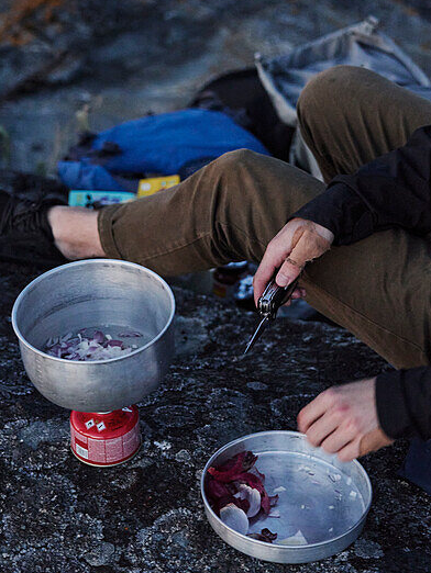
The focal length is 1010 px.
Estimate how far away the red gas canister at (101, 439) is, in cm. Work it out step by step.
Edge pixels: (70, 436), (140, 436)
Real size ≈ 15.4 cm
Size in the image = 140 − 70 = 70 px
Distance = focal length × real size / size in the image = 1010 × 15.4 / 70 = 222.2 cm
